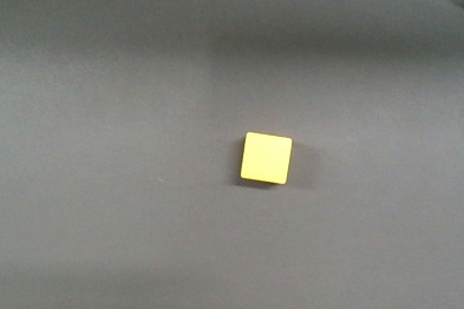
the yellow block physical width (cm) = 5.0
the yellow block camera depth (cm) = 49.6
